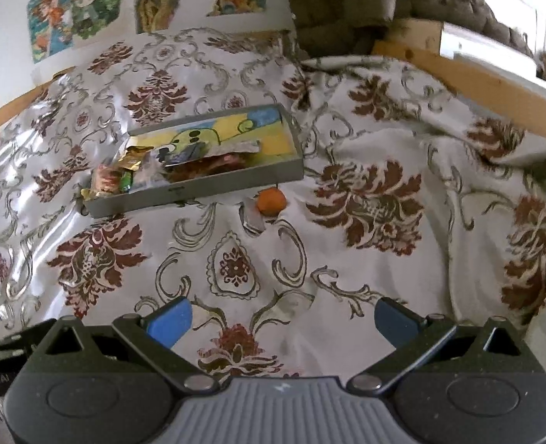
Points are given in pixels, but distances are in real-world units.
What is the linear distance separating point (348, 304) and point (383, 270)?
56mm

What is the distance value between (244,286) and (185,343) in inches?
3.23

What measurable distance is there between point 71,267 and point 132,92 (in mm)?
500

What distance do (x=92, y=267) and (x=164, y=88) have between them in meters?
0.500

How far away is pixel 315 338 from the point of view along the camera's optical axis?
21.8 centimetres

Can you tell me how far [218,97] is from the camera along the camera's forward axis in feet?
2.035

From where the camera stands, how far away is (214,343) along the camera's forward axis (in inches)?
8.68

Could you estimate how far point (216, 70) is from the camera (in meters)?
0.643

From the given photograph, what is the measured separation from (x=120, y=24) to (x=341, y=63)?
932 millimetres

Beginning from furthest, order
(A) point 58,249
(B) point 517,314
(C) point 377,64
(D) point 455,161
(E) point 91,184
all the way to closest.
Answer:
(C) point 377,64 > (E) point 91,184 > (A) point 58,249 > (D) point 455,161 > (B) point 517,314

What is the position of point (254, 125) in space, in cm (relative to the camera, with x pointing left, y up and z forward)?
(3.8, 19.6, 55.7)

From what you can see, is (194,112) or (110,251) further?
(194,112)

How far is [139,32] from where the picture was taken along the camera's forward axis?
2.908 ft

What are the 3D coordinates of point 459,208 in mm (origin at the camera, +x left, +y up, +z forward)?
(-190, 15, 248)

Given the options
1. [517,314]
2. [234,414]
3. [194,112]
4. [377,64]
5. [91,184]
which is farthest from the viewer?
[194,112]

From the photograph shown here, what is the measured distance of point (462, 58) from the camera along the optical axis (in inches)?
13.76

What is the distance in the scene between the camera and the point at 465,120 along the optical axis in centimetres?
30.6

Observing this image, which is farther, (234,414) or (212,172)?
(212,172)

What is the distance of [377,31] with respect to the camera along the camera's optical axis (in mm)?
559

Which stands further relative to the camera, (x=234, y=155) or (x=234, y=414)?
(x=234, y=155)

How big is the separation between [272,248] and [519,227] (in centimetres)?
25.4

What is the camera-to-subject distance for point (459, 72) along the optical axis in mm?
347

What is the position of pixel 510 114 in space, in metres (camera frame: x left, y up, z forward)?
(-0.316, 0.148, 0.263)
